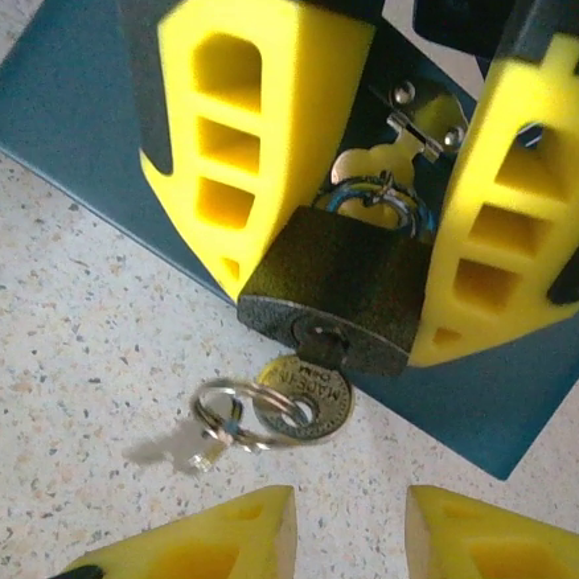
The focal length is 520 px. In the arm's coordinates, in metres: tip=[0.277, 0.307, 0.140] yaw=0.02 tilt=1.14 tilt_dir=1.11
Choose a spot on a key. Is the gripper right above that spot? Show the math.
Key: at (312, 397)
Where the gripper would land: (84, 547)
Gap right in the image ~ -0.006 m, ignoring height (the point only appears right of the landing spot because of the viewpoint)
Gap up in the image ~ 0.021 m
Image right, in the arm's axes = (cos(yaw), sin(yaw)) = (cos(0.02), sin(0.02)) = (1.000, 0.020)
Image up, in the arm's axes = (-sin(yaw), cos(yaw)) = (-0.020, 1.000)
Move = gap right * image right + gap up * image up = -0.006 * (1.000, 0.020) + 0.021 * (-0.020, 1.000) = (-0.006, 0.021) m
Target = tip + move = (0.277, 0.307) + (-0.006, 0.021) = (0.271, 0.328) m
Distance to move = sqrt((-0.006)**2 + 0.021**2) = 0.022 m
Lined up (within 0.02 m)? 0.022 >= 0.02, so no
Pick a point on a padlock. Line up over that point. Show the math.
Padlock: at (335, 303)
Where the gripper would land: (84, 547)
Gap right in the image ~ -0.019 m, ignoring height (the point only appears right of the landing spot because of the viewpoint)
Gap up in the image ~ 0.029 m
Image right, in the arm's axes = (cos(yaw), sin(yaw)) = (cos(0.02), sin(0.02)) = (1.000, 0.020)
Image up, in the arm's axes = (-sin(yaw), cos(yaw)) = (-0.020, 1.000)
Move = gap right * image right + gap up * image up = -0.019 * (1.000, 0.020) + 0.029 * (-0.020, 1.000) = (-0.020, 0.029) m
Target = tip + move = (0.277, 0.307) + (-0.020, 0.029) = (0.257, 0.336) m
Distance to move = sqrt((-0.020)**2 + 0.029**2) = 0.035 m
Lined up before the move (within 0.02 m)? 0.035 >= 0.02, so no
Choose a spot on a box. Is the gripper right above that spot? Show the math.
Box: at (64, 102)
Where the gripper would land: (84, 547)
Gap right in the image ~ -0.059 m
Gap up in the image ~ 0.085 m
Image right, in the arm's axes = (cos(yaw), sin(yaw)) = (cos(0.02), sin(0.02)) = (1.000, 0.020)
Image up, in the arm's axes = (-sin(yaw), cos(yaw)) = (-0.020, 1.000)
Move = gap right * image right + gap up * image up = -0.059 * (1.000, 0.020) + 0.085 * (-0.020, 1.000) = (-0.061, 0.084) m
Target = tip + move = (0.277, 0.307) + (-0.061, 0.084) = (0.216, 0.391) m
Distance to move = sqrt((-0.061)**2 + 0.084**2) = 0.104 m
Lined up (within 0.02 m)? 0.104 >= 0.02, so no
